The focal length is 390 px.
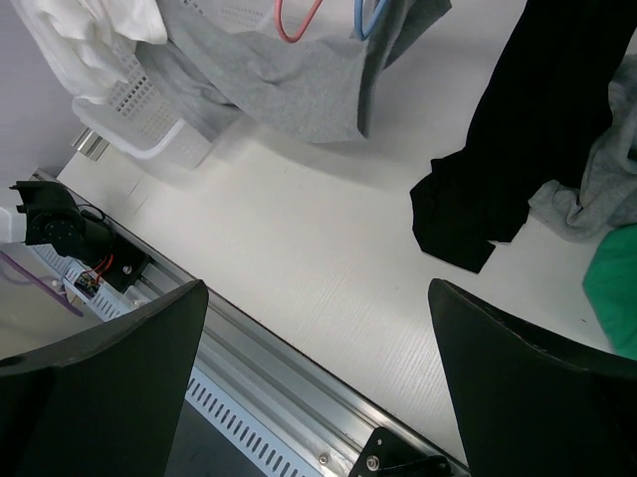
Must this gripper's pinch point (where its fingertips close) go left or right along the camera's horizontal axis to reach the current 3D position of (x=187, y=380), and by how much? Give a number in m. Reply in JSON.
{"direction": "left", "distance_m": 0.044}

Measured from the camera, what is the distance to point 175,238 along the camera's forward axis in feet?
1.977

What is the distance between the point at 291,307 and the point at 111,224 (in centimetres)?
37.1

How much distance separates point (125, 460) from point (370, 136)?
51.9 centimetres

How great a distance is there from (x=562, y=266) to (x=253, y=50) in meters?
0.424

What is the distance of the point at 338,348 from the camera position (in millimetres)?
458

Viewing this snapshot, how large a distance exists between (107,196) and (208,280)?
0.976 feet

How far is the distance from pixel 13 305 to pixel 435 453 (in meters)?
0.717

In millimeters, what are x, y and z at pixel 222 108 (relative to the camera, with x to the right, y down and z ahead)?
(-146, -203, 582)

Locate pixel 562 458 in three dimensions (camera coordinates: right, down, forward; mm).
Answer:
(44, 39, 70)

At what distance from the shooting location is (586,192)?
0.386 meters

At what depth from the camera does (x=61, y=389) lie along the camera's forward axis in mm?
68

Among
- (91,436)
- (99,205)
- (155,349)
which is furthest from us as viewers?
(99,205)

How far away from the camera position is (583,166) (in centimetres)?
38.6

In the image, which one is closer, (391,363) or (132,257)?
(391,363)

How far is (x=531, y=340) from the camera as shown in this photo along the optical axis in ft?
0.289

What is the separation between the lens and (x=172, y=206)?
630mm

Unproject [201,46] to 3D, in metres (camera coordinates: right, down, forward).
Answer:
(-0.142, -0.238, 0.464)

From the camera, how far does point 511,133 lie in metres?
0.444

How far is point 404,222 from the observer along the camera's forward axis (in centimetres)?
48.9

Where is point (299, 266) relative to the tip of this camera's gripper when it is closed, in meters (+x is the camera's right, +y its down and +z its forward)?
(-0.026, 0.013, 0.365)

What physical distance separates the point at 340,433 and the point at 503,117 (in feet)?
1.338

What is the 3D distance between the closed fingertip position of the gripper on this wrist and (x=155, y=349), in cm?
6.3

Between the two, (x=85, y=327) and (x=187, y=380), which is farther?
(x=85, y=327)

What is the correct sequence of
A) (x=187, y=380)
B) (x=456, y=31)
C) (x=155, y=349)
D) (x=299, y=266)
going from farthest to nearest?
(x=456, y=31) > (x=299, y=266) > (x=187, y=380) > (x=155, y=349)

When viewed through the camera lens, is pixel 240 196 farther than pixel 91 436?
Yes

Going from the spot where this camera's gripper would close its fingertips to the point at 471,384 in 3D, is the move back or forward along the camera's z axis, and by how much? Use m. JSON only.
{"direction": "back", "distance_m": 0.038}
